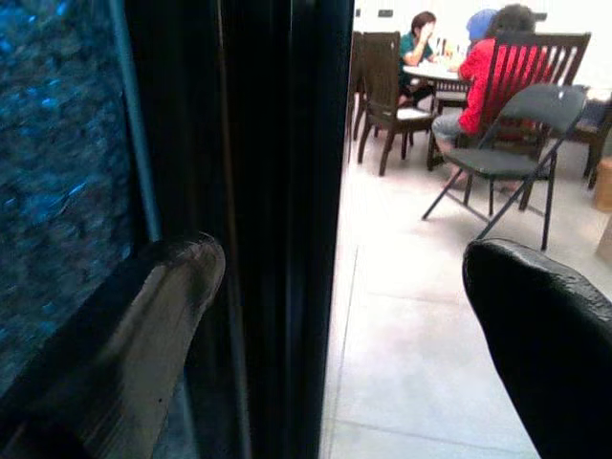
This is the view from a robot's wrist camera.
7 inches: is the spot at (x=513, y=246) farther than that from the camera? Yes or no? No.
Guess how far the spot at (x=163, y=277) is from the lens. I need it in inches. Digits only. 2.8
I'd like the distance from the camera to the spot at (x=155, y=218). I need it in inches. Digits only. 4.9
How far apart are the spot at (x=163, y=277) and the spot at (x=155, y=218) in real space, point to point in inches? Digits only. 2.3
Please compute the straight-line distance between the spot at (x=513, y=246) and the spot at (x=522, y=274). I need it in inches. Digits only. 0.4
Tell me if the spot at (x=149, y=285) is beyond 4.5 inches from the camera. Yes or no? No.
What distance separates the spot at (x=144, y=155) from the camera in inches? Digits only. 4.4
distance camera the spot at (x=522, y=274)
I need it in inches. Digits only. 3.1
